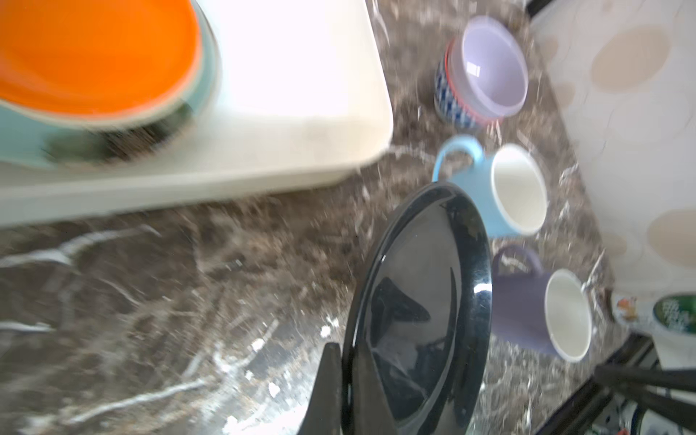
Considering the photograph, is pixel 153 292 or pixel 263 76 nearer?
pixel 153 292

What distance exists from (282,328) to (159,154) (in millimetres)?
181

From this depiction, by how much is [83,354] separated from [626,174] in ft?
2.804

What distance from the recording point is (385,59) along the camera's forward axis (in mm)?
344

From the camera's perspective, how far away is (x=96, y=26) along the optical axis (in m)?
0.177

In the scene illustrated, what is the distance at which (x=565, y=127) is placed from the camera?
52.0 cm

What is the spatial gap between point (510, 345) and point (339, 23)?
0.447m

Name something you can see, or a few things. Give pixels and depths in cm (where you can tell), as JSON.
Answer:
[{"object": "orange plate", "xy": [94, 56], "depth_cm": 17.3}, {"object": "green-labelled tin can", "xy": [670, 314]}, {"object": "lavender bowl", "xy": [493, 68], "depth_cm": 34.3}, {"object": "teal plate", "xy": [23, 139]}, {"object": "patterned bowl", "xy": [450, 98], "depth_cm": 31.1}, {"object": "light blue mug", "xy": [486, 189], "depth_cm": 22.9}]

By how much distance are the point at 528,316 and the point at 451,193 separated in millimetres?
208

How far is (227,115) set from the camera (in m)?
0.240

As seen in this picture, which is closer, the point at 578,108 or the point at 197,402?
the point at 197,402

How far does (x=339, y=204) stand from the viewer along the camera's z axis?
27.5cm

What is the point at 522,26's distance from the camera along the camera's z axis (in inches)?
20.60

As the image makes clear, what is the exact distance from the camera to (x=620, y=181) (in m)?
0.513

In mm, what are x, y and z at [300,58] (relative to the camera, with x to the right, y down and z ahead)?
(-53, -172, 284)

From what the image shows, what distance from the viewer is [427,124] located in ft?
1.164

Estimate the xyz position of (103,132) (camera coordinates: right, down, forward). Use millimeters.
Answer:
(-190, -62, 191)

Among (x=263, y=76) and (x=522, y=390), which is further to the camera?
(x=522, y=390)
